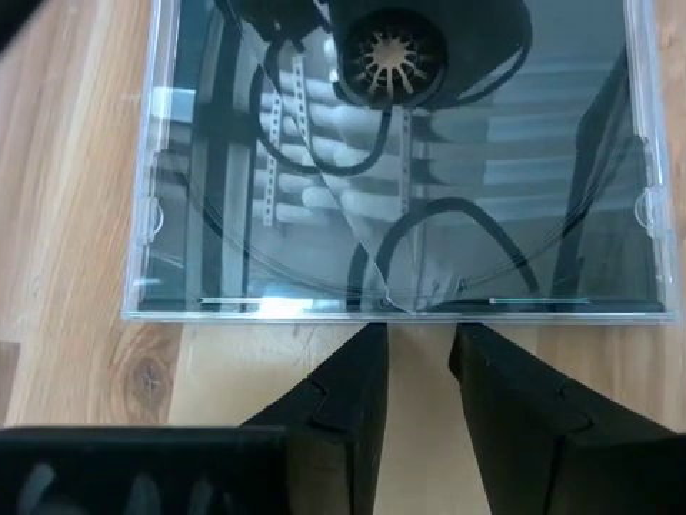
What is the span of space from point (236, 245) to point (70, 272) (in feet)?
0.147

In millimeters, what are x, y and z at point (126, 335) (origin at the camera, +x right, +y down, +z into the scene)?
(-53, 19, 118)

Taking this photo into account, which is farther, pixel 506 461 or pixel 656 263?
pixel 656 263

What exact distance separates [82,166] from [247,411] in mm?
78

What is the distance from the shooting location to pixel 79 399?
0.386ft

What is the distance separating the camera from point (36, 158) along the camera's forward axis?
13.2 centimetres

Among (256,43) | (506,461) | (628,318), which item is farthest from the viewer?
(256,43)

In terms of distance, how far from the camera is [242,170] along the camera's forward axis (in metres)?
0.119

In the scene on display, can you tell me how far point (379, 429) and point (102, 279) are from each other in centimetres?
8.2

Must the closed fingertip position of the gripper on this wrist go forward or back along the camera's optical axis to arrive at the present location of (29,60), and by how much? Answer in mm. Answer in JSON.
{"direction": "forward", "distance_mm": 30}

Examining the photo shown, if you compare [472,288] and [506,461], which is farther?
[472,288]

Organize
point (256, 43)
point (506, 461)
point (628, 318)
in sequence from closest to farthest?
point (506, 461), point (628, 318), point (256, 43)

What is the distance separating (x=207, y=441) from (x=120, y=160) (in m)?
0.110

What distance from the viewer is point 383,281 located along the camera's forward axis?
0.355ft

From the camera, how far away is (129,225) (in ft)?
0.405

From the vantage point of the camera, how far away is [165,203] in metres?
0.121

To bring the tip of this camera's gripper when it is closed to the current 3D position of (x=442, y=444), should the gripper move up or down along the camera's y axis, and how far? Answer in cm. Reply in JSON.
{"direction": "down", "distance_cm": 2.1}

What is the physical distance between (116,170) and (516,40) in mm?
108

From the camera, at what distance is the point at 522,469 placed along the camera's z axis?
0.218 ft

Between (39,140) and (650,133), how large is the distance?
0.157 meters

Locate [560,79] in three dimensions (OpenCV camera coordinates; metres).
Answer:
(0.053, -0.043, 0.108)

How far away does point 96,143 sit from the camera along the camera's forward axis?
129 millimetres

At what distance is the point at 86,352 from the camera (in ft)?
0.392

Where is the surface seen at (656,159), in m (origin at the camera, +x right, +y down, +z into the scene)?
(0.073, -0.023, 0.102)

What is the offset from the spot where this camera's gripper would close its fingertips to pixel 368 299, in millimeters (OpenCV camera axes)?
(-14, -10, 0)

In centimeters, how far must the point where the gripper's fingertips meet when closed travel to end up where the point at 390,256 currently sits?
2.2

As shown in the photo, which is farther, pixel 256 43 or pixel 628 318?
pixel 256 43
